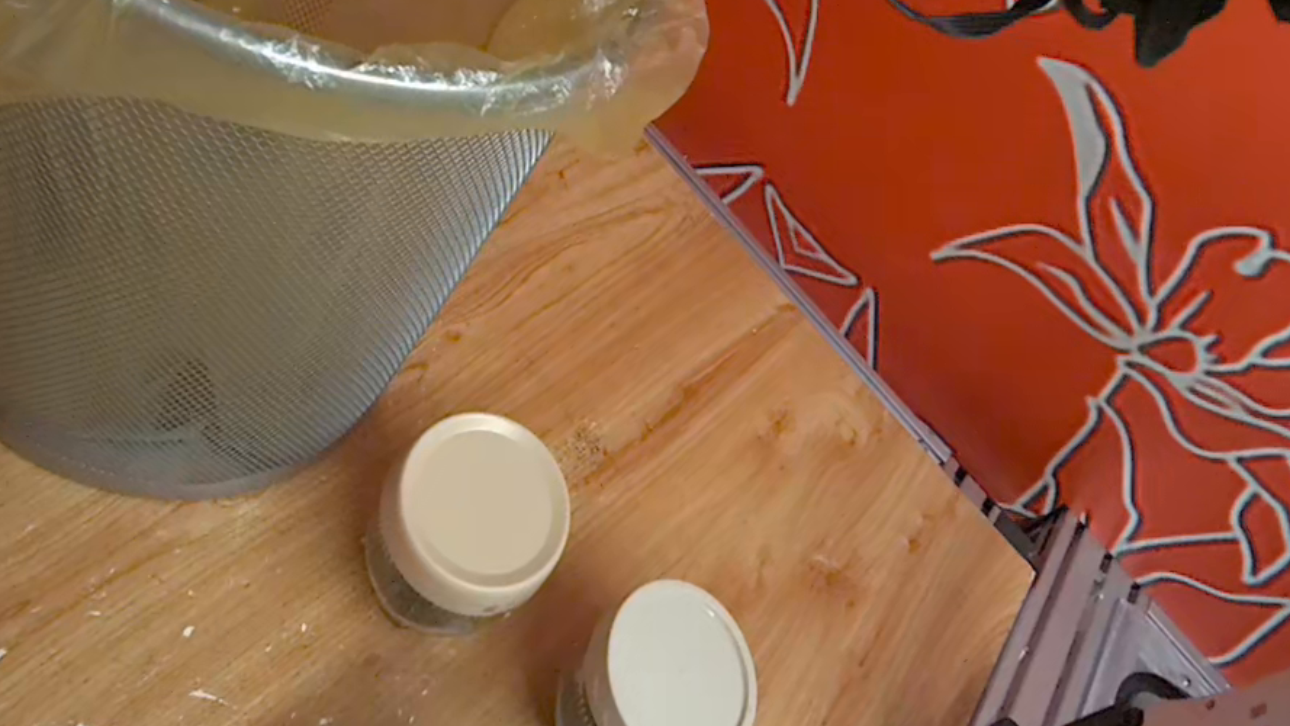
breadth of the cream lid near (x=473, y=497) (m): 0.079
